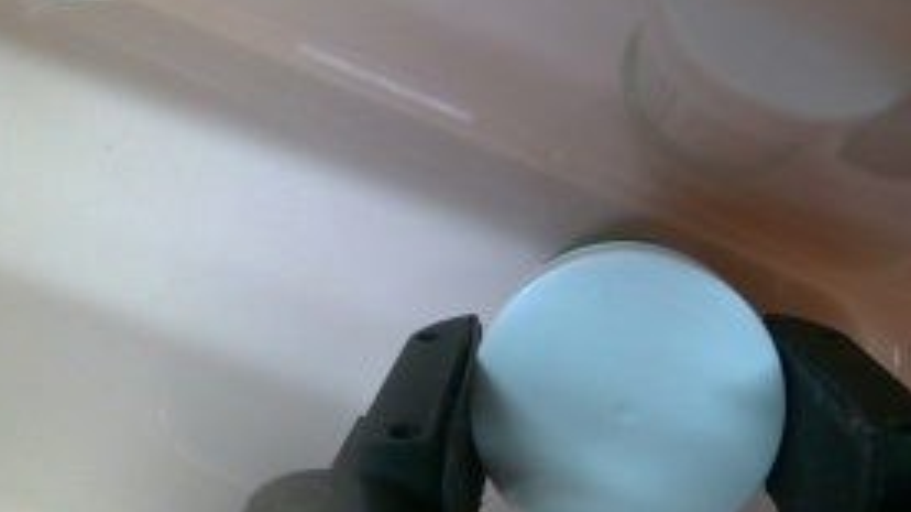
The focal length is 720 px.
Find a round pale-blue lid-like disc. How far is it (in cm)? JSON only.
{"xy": [628, 394], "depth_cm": 8.8}
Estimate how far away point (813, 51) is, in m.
0.141
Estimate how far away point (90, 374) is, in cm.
15.6
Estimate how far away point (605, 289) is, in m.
0.087
